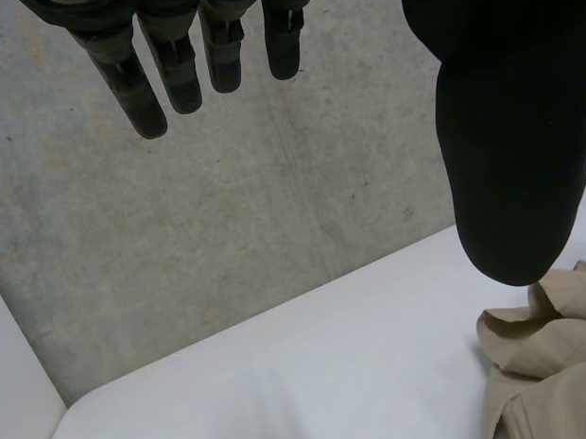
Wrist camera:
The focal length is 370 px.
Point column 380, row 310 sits 61.1 cm from the camera.
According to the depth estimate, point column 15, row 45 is 60.0 cm from the camera.
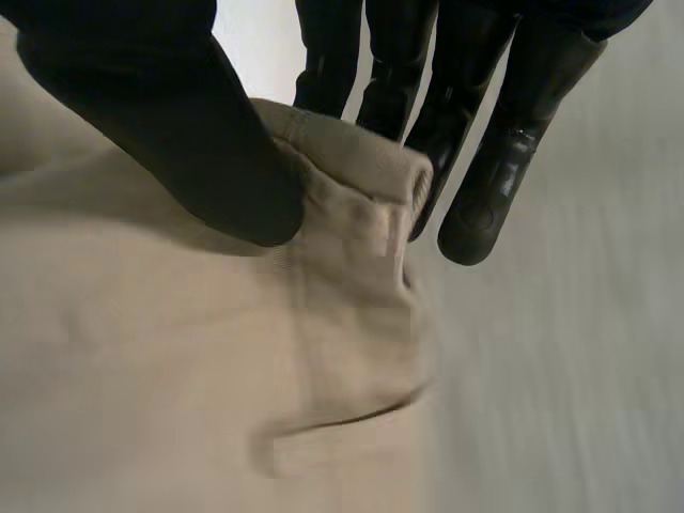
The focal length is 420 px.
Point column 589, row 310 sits 54.7 cm from the camera.
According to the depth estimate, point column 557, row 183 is 58.5 cm from the camera.
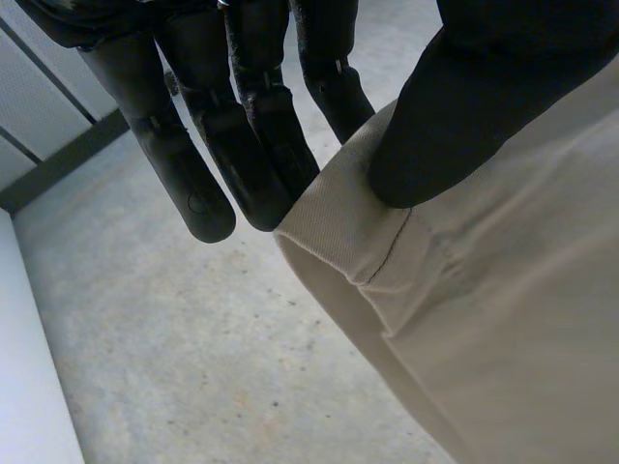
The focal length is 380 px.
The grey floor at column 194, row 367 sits 66.7 cm from the camera.
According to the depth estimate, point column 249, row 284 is 73.4 cm from the camera.
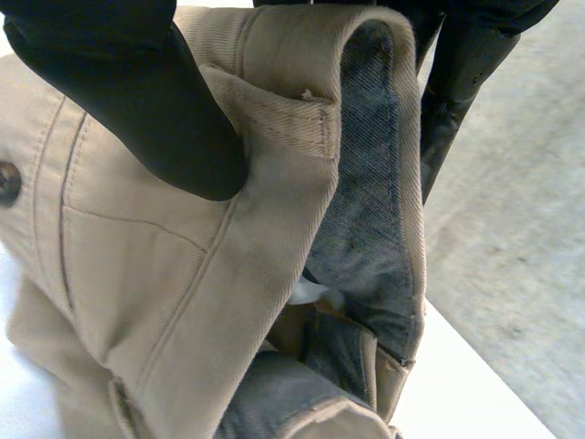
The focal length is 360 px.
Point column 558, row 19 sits 55.7 cm from the camera.
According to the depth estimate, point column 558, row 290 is 56.0 cm from the camera.
